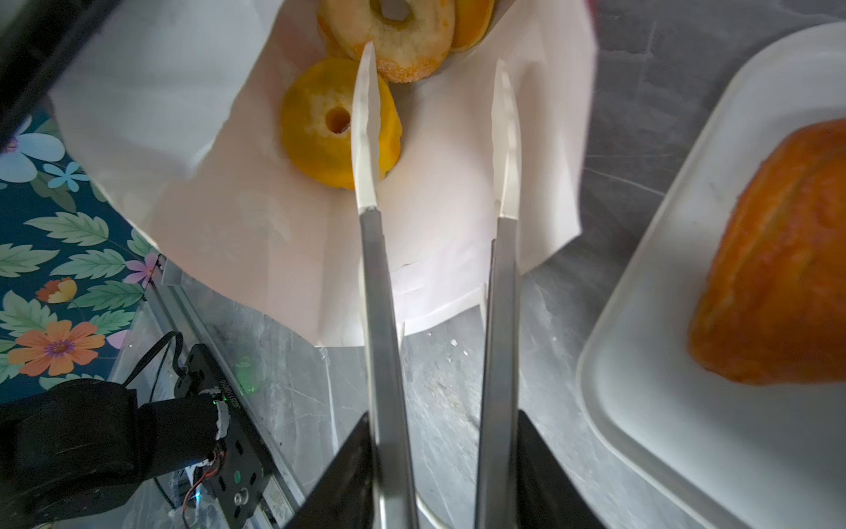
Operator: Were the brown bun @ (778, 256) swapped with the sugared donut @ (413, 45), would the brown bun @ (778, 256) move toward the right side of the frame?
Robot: no
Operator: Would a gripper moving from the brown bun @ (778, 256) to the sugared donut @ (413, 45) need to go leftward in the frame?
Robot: yes
